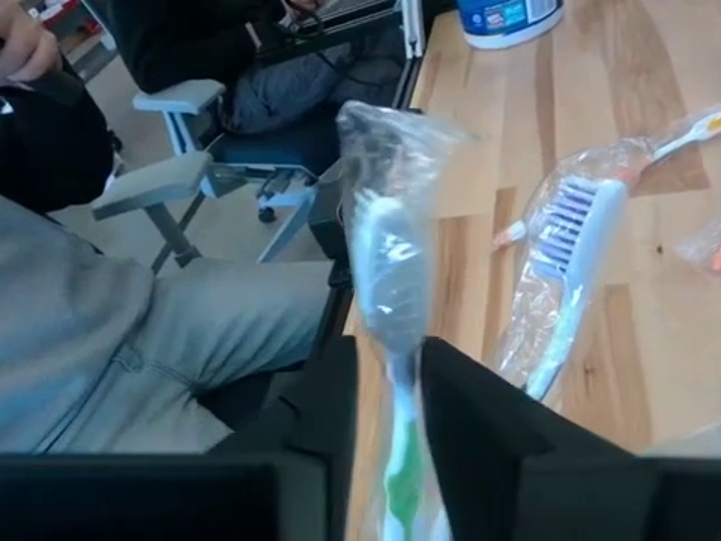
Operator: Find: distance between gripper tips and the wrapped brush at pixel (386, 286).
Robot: I estimate 0.7 inches.
